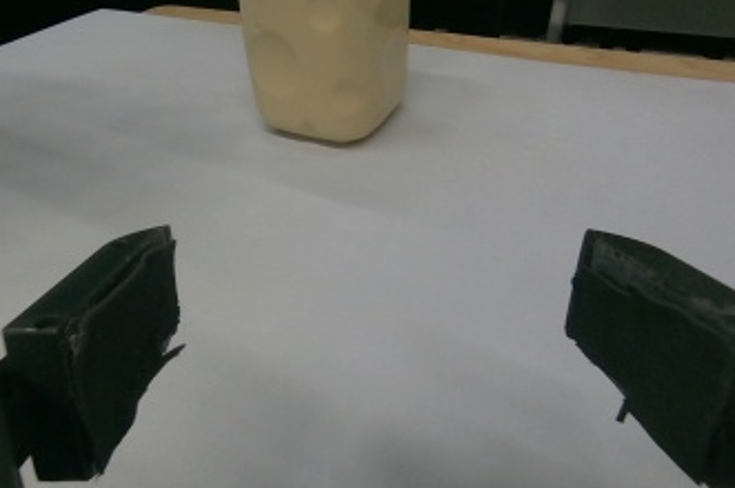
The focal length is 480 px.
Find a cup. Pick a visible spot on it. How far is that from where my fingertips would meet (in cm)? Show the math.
Where the fingertips would meet: pixel (361, 256), depth ≈ 11.2 cm
Cup: pixel (325, 47), depth ≈ 25.4 cm
Ahead = object depth - fingertip depth = 25.4 - 11.2 = 14.2 cm
Right of the fingertips ≈ -0.8 cm
Down from the fingertips ≈ -10.2 cm
Total distance = √(ahead² + right² + down²) = √(14.2² + (-0.8)² + (-10.2)²) = 17.5 cm
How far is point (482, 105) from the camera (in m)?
0.327
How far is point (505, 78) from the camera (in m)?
0.357
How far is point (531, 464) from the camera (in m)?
0.145
